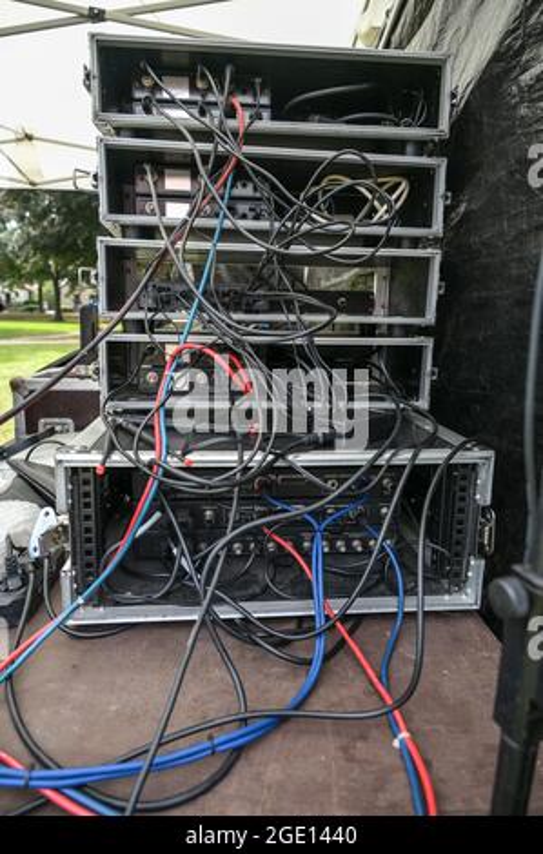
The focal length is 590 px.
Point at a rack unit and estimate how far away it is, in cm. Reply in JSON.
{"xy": [253, 291], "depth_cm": 85.7}
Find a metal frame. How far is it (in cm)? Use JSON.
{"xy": [307, 460], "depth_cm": 70.5}
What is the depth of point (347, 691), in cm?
62.8
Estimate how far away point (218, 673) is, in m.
0.655
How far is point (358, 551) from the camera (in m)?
0.805
